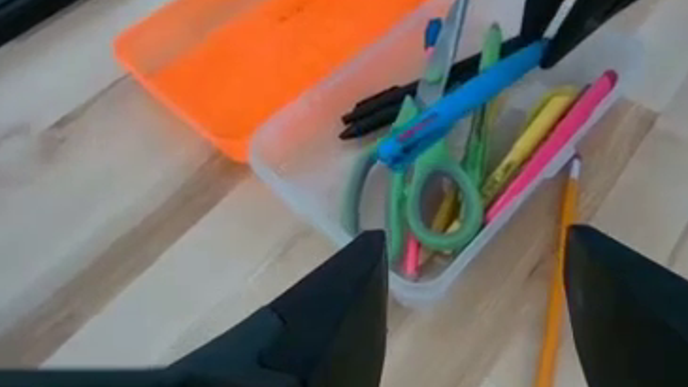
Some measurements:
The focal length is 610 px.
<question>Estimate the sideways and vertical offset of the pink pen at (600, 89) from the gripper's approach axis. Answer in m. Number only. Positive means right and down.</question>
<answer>(0.094, 0.035)</answer>
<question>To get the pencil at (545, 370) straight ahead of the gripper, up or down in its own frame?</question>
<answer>down</answer>
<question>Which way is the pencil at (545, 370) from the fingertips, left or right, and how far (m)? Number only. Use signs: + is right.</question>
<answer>0.045</answer>
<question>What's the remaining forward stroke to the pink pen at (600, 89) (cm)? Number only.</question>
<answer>26.3</answer>
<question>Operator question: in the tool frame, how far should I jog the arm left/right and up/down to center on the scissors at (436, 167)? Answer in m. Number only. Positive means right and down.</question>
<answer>(-0.006, 0.062)</answer>
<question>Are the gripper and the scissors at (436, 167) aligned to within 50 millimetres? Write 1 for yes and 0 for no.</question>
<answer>0</answer>
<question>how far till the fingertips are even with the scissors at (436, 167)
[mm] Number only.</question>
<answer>205</answer>
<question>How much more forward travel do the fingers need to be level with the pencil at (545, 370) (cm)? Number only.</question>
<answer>13.7</answer>
